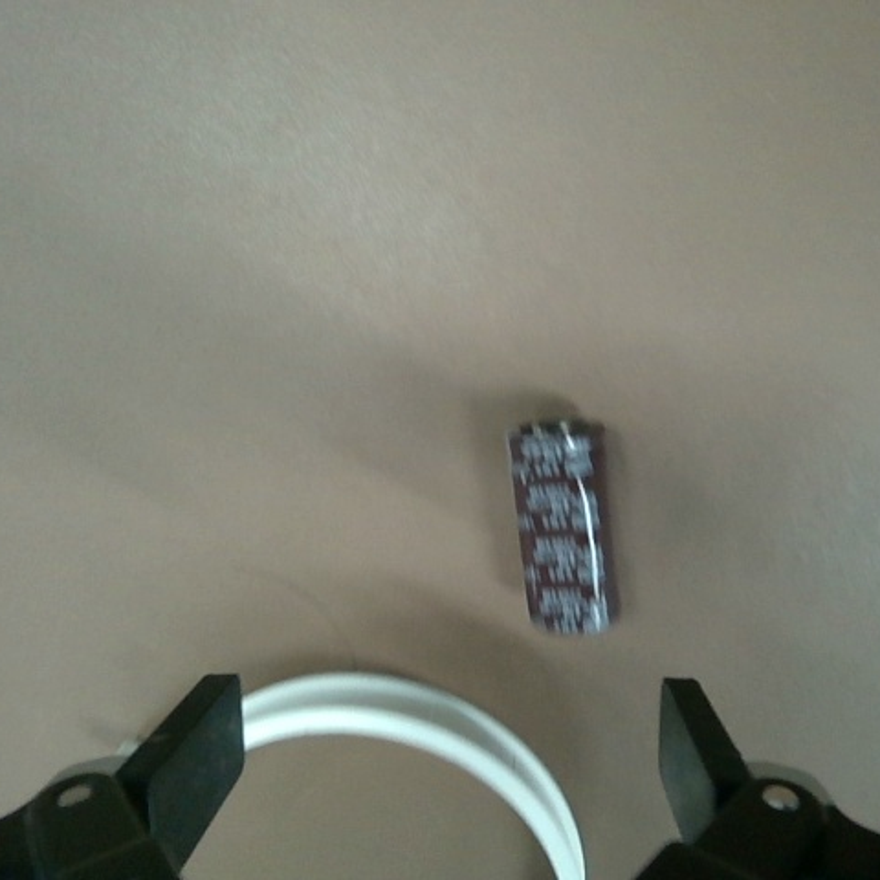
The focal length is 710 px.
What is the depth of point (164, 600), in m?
0.249
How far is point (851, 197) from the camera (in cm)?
21.2
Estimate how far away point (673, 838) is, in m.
0.257
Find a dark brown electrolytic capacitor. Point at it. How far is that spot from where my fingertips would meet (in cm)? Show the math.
Where the fingertips would meet: pixel (450, 716), depth: about 16.4 cm
Dark brown electrolytic capacitor: pixel (556, 457), depth: about 20.6 cm
Ahead = object depth - fingertip depth = 20.6 - 16.4 = 4.2 cm
Right of the fingertips: about 2.8 cm
Down from the fingertips: about -5.9 cm
Straight-line distance = sqrt(ahead^2 + right^2 + down^2) = sqrt(4.2^2 + 2.8^2 + (-5.9)^2) = 7.8 cm
